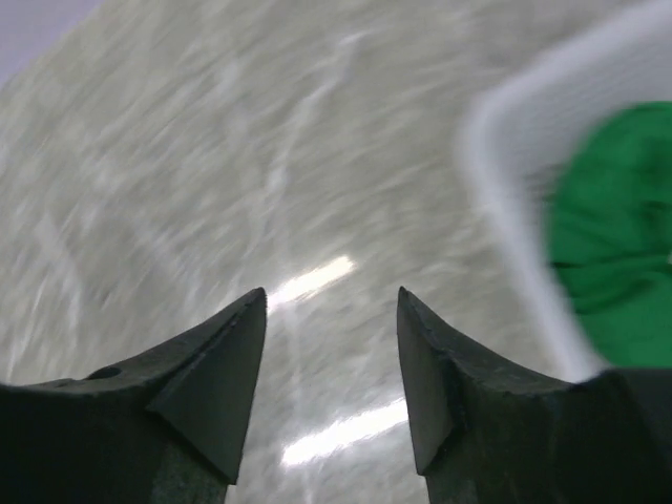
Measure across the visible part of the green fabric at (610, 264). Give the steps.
Real span ≈ 17.9 cm
Edges: (610, 119), (610, 361)
Apparent span = 361 − 119 = 242 px
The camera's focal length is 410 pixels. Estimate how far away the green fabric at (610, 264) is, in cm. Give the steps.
Depth = focal length × real span ÷ apparent span = 410 × 17.9 ÷ 242 = 30.3 cm
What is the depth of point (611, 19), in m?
0.318
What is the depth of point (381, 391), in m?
0.364
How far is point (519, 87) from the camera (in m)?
0.241
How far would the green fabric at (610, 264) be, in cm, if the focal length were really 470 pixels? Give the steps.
Depth = focal length × real span ÷ apparent span = 470 × 17.9 ÷ 242 = 34.8 cm
